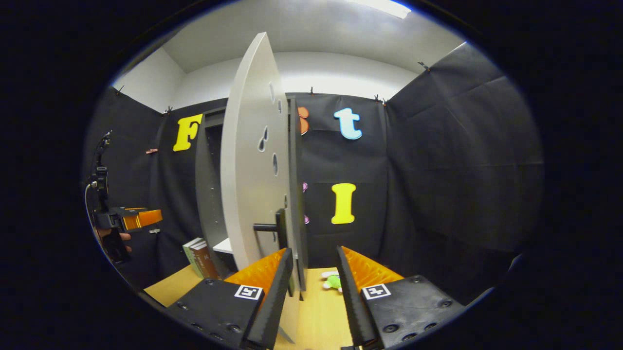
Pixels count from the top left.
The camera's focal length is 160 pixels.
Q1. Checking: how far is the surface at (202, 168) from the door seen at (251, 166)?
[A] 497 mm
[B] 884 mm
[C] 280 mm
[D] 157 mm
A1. [A] 497 mm

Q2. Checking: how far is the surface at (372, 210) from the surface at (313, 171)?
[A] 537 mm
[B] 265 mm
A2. [A] 537 mm

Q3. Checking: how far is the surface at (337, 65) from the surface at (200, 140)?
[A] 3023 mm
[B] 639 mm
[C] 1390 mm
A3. [C] 1390 mm

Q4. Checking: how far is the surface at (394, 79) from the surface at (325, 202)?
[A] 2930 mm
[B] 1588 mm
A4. [B] 1588 mm

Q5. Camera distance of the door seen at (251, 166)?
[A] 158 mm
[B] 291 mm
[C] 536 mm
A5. [A] 158 mm

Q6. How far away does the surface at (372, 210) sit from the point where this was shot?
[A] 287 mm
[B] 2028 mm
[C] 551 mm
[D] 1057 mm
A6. [D] 1057 mm

